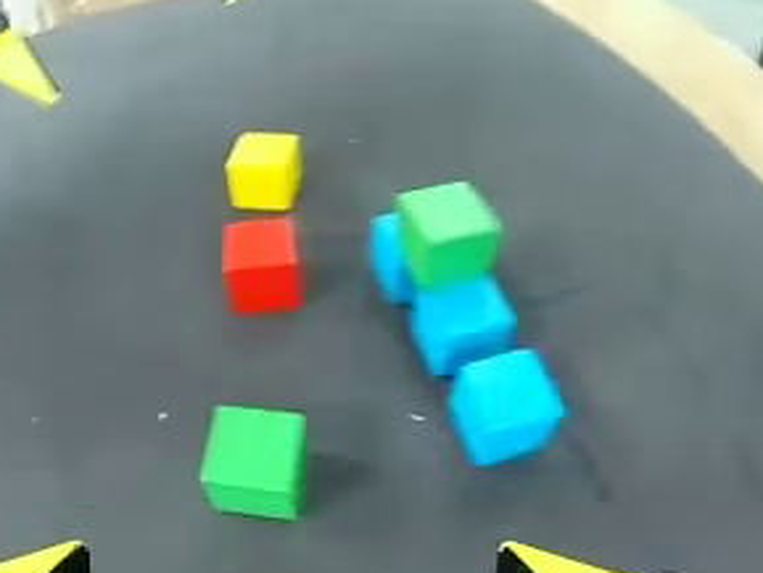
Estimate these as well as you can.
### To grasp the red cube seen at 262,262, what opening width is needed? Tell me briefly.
3 cm wide.

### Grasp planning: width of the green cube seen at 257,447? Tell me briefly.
Probably around 3 cm.

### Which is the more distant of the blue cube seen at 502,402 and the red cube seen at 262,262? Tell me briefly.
The red cube, I'd say.

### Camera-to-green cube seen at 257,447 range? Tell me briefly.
Roughly 18 cm from the viewpoint.

